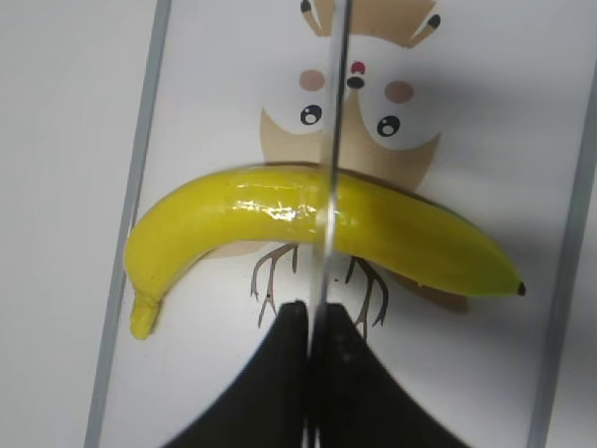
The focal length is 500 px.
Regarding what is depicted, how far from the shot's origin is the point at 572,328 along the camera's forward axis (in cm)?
23.4

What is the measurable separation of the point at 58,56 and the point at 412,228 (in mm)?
206

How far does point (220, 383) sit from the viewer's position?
0.834 feet

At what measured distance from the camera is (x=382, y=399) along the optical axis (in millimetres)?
79

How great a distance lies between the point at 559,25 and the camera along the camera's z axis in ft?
0.737

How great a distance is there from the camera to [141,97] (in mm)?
255

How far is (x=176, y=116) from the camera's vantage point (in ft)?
0.827

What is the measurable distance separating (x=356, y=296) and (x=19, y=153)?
19.5 cm

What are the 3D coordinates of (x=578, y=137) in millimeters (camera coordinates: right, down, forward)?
(126, -39, 225)

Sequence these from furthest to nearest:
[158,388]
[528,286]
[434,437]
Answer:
[158,388], [528,286], [434,437]

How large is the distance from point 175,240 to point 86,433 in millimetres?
123

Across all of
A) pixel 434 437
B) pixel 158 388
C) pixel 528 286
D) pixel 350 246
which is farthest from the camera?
pixel 158 388

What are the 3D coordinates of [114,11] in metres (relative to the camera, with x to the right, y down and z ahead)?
(-0.096, -0.111, 0.260)

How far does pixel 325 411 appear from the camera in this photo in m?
0.098

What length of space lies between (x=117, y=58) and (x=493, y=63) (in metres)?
0.188

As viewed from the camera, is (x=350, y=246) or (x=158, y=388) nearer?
(x=350, y=246)

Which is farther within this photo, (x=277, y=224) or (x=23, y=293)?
(x=23, y=293)

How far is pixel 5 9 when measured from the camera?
0.885 ft

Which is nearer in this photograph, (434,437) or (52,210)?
(434,437)

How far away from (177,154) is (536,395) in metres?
0.205

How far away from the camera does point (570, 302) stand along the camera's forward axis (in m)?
0.231

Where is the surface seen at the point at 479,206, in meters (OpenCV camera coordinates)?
(0.084, -0.008, 0.232)

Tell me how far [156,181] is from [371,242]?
0.383 ft
